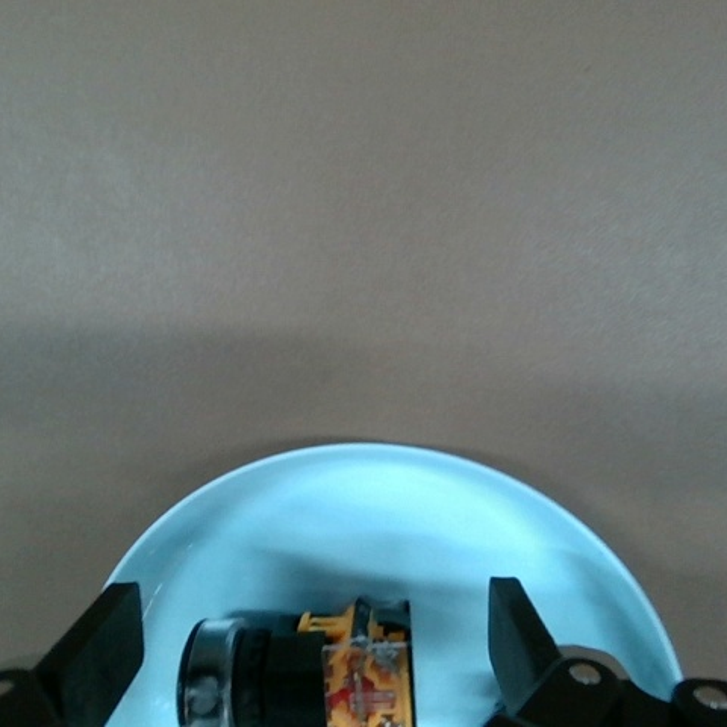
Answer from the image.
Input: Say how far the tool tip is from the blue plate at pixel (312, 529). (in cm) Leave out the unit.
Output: 2.4
